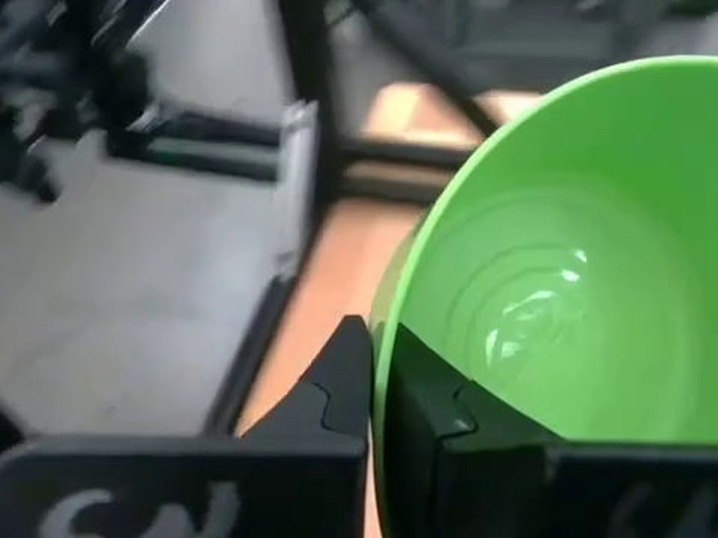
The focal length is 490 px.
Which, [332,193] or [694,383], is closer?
[694,383]

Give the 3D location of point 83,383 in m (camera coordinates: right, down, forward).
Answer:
(-0.713, 0.296, 1.193)

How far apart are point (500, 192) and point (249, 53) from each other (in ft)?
7.051

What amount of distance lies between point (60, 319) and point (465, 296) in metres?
1.473

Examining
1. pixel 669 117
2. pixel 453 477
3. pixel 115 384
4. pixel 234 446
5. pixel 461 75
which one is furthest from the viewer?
pixel 115 384

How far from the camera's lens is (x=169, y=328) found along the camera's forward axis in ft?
4.157

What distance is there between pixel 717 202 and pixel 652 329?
39mm

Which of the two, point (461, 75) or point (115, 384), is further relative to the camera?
point (115, 384)

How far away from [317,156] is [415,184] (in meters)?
0.103

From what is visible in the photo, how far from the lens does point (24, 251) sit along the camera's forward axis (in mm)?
1474

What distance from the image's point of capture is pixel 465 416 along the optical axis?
0.066 m

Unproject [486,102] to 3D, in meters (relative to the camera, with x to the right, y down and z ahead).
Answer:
(0.100, -0.131, 0.388)

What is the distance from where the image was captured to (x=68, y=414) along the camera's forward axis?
1150 millimetres

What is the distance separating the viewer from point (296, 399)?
68mm

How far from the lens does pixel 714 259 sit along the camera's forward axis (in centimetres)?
14.0

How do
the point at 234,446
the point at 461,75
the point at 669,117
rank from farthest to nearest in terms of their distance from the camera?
the point at 461,75 → the point at 669,117 → the point at 234,446

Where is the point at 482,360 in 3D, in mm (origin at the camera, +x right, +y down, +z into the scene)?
(34, 26, 138)

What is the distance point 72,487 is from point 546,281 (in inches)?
5.20

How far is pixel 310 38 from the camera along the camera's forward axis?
36.3 cm

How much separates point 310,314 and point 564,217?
0.300 meters

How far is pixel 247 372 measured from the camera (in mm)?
380

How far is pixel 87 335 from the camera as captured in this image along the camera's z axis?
1.269 metres

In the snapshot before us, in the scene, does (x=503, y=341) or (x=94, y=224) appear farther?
(x=94, y=224)
